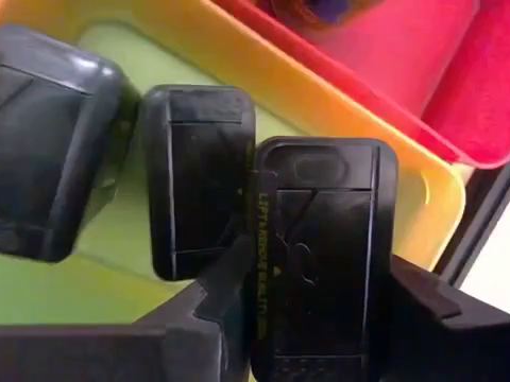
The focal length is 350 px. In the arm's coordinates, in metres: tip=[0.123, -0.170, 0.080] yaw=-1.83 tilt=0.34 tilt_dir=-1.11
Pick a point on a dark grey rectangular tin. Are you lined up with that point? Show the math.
Dark grey rectangular tin: pixel (321, 239)
Spot straight below the gripper: (254, 207)
Offset right in the image ≈ -0.008 m, after correcting for the viewing angle (in raw pixels, the point is right of the landing spot)
Offset up in the image ≈ 0.012 m, after correcting for the viewing angle (in raw pixels, the point is below the landing spot)
Image right, in the arm's axes = (cos(yaw), sin(yaw)) = (cos(-1.83), sin(-1.83)) = (-0.256, -0.967)
Image up, in the arm's axes = (-sin(yaw), cos(yaw)) = (0.967, -0.256)
Move = offset right × image right + offset up × image up = -0.008 × (-0.256, -0.967) + 0.012 × (0.967, -0.256) = (0.014, 0.005) m
Target = tip + move = (0.123, -0.170) + (0.014, 0.005) = (0.137, -0.165) m
Distance to move = √(0.014² + 0.005²) = 0.015 m
Lined up (within 0.02 m)? 0.015 < 0.02, so yes
